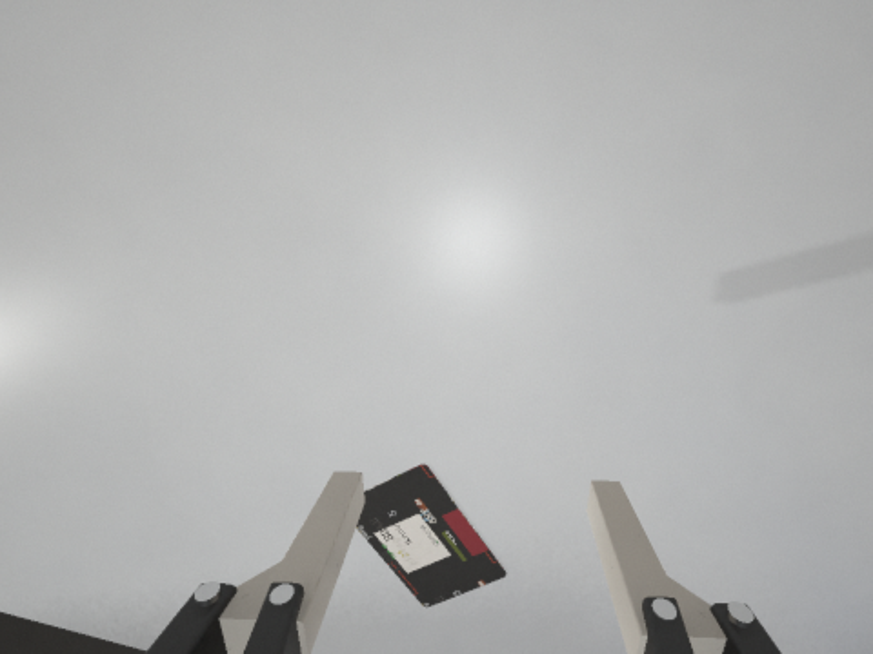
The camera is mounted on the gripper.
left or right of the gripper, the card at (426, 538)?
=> Left.
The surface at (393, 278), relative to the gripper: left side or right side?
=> Left.
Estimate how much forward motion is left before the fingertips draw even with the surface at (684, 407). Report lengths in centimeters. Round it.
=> 8 cm.
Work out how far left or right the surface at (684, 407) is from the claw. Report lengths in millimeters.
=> Right by 95 mm.
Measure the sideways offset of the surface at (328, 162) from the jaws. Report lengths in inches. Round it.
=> Left by 2 in.
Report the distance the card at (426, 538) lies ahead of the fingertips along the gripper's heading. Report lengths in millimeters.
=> 77 mm.
